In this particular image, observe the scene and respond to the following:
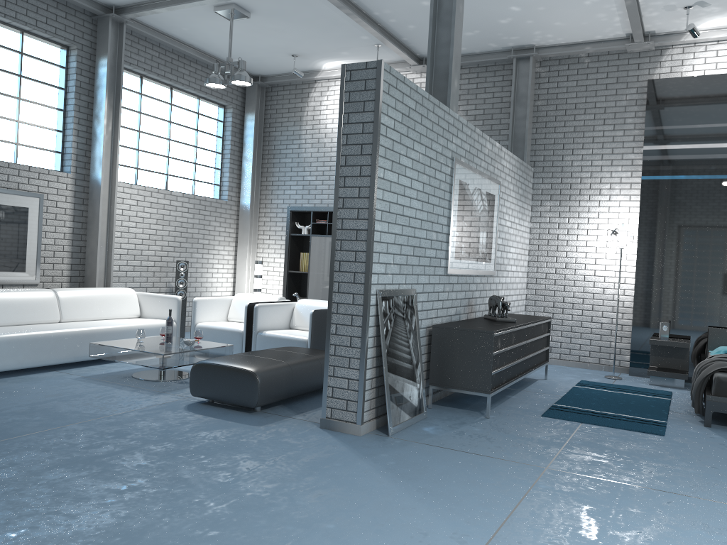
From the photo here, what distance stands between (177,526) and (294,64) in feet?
25.5

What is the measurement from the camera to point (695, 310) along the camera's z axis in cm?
714

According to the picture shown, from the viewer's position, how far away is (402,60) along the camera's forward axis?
8759 millimetres

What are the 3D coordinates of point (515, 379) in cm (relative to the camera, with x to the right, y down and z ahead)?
(135, 95, 559)

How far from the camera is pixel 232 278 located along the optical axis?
1006 centimetres

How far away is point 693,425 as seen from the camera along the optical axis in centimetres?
506

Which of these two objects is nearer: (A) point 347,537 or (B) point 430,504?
(A) point 347,537

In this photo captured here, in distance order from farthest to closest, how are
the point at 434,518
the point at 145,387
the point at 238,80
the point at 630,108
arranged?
the point at 630,108 → the point at 238,80 → the point at 145,387 → the point at 434,518

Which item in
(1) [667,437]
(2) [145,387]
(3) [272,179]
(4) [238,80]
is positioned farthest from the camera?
(3) [272,179]

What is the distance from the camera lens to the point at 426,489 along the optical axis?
3262 mm

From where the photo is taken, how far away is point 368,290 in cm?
418

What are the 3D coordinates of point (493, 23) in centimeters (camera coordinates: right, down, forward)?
(150, -288, 728)

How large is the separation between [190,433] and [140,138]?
18.4 ft

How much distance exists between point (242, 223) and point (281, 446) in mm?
6503

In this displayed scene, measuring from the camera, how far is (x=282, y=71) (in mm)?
9587

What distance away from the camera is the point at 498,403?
5477 millimetres

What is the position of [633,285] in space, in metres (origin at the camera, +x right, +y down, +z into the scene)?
(3.25, 0.16, 7.58)

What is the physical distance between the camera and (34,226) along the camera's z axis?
6.97m

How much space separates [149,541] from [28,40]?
21.3ft

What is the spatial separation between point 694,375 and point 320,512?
431 cm

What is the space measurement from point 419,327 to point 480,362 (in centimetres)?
56

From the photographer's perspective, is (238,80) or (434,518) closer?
(434,518)

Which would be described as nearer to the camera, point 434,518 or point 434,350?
point 434,518
